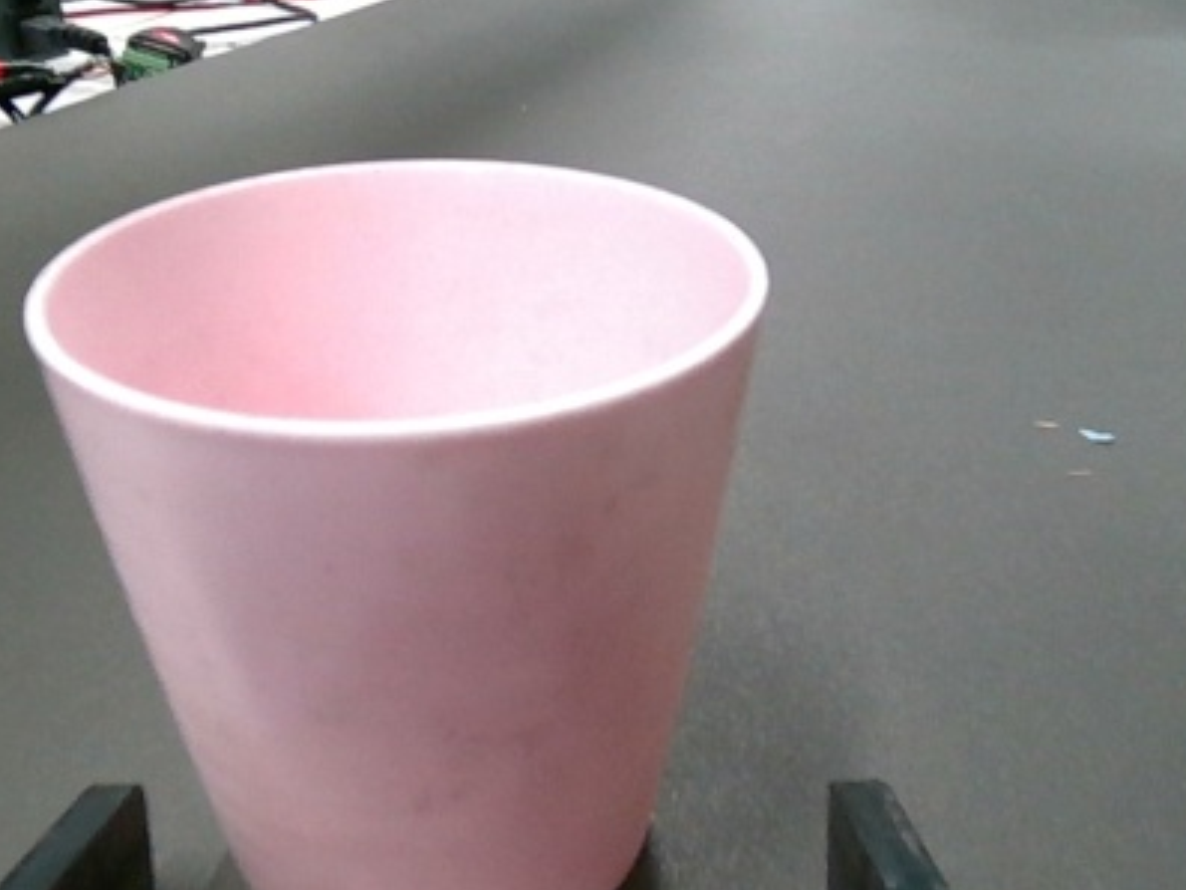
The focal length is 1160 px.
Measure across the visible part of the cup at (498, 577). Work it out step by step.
Real size ≈ 9.7 cm
Edges: (345, 166), (614, 888)
Size in pixels = √((614 - 345)² + (888 - 166)²) = 770 px
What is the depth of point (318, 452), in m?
0.089
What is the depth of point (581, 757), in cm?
12.1
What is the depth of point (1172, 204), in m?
0.409
